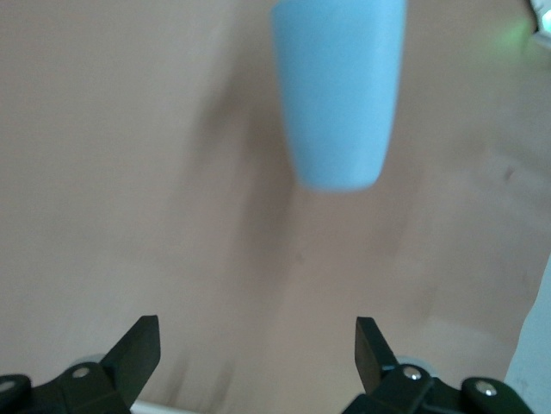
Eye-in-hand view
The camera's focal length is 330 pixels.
How far is the spot at pixel (510,264) from me, looking through this camera (centimetres)?
Answer:
67.1
How far is the spot at pixel (321,279) from me, looking through this camera (centimetres)?
Answer:
57.6
How far is the spot at pixel (250,335) from me, looking through this camera (centimetres)?
Answer:
55.1
